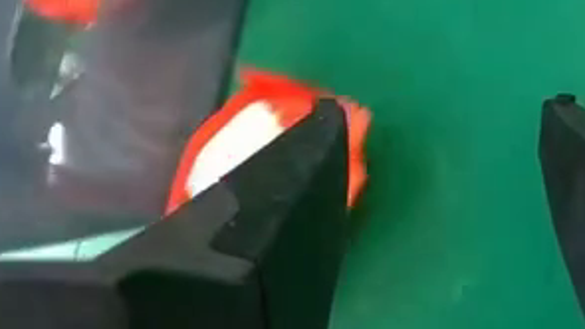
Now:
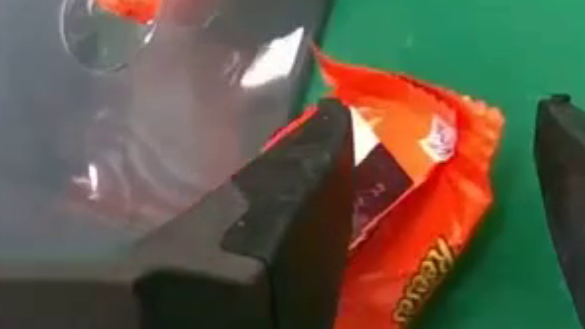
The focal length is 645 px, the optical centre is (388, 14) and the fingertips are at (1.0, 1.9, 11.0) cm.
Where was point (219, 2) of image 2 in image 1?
[146, 8]
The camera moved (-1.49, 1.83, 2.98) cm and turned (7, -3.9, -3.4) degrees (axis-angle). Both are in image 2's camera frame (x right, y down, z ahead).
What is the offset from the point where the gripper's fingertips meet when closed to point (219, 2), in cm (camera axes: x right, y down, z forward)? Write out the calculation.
Same point in image 1: (146, 8)
Lens distortion: small
Corrected for the turn = (146, 8) rotated by (-7, 3.9, 3.4) degrees = (192, 73)
Shift in y = 73 - 2 = 71 px
Pixels from centre = 73 - 14 = 59 px
Depth = (focal length * move down - pixels from centre * move ahead) / shift = (645 * 1.83 - 59 * 2.98) / 71 = (1180.35 - 175.82) / 71 = 1004.53 / 71 = 14.1 cm
Right of the camera = (x - centre x) * depth / focal length = (219 - 388) * 14.1 / 645 = -3.7 cm
Down from the camera = (y - centre y) * depth / focal length = (2 - 14) * 14.1 / 645 = -0.3 cm
Offset = (right, down, depth) - fingertips = (-3.7, -0.3, 14.1) - (1.0, 1.9, 11.0) = (-4.7, -2.2, 3.1) cm
If I closed now, would that point be between the fingertips? no
